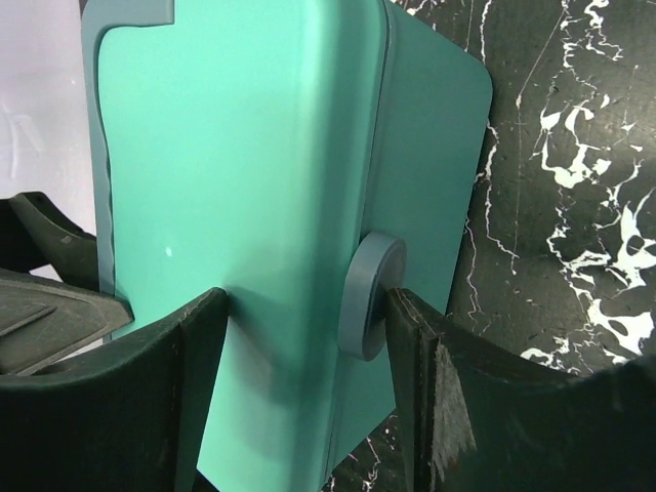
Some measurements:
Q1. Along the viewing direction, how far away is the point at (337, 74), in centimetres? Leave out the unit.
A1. 11.0

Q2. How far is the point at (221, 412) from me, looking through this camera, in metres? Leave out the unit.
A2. 0.161

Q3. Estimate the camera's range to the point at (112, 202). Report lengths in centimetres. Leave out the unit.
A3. 19.1

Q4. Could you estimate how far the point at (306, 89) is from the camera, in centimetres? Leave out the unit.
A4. 10.9

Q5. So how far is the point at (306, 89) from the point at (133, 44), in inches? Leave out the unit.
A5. 3.7

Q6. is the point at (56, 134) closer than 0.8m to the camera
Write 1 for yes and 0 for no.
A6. 1

